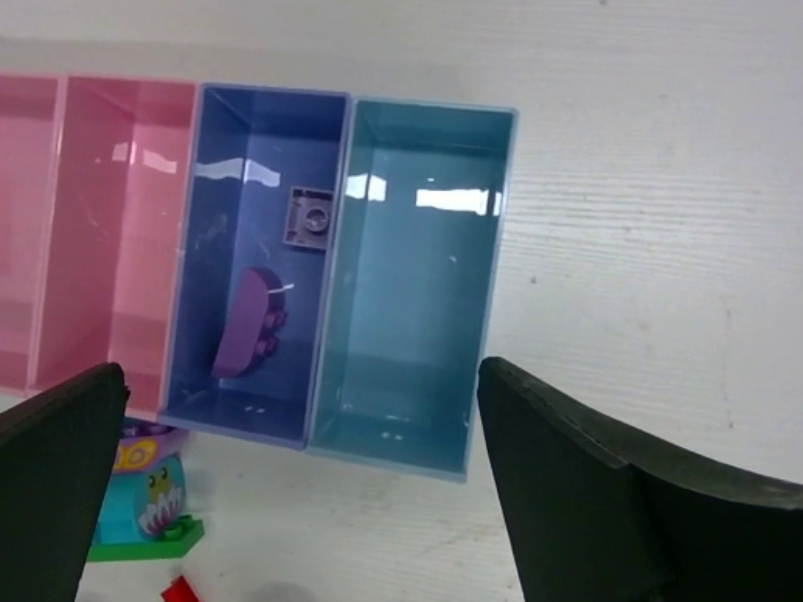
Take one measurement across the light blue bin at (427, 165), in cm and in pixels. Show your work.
Actual span ≈ 16.6 cm
Opposite edges: (386, 464), (434, 104)
Span in pixels = sqrt((434 - 386)^2 + (464 - 104)^2) = 363 px
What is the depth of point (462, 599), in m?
0.345
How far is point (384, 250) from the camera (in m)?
0.347
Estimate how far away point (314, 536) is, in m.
0.361
